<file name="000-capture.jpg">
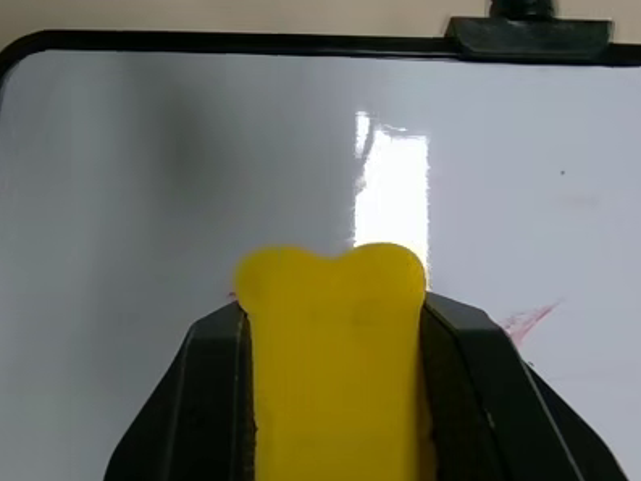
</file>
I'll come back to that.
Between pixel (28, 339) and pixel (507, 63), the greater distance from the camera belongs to pixel (507, 63).
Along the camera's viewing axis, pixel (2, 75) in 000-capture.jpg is 0.116 m out.
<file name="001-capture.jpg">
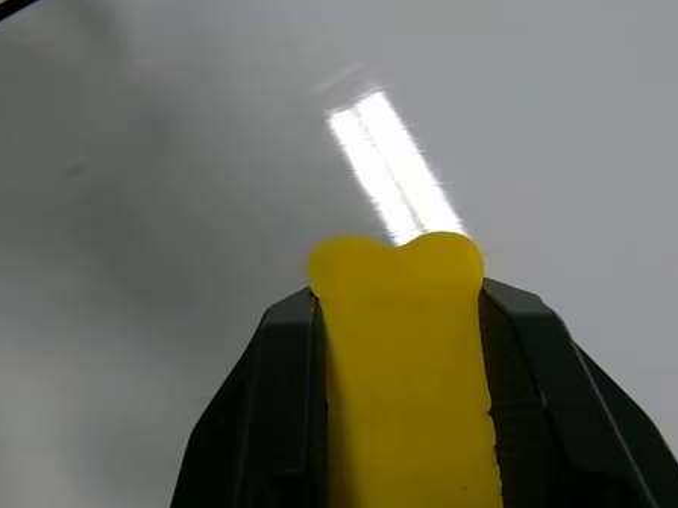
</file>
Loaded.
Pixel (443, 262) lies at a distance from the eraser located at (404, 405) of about 0.024 m.
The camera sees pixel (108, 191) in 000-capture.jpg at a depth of 0.111 m.
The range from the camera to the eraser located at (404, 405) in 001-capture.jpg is 0.085 m.
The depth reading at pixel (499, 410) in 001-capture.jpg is 0.081 m.
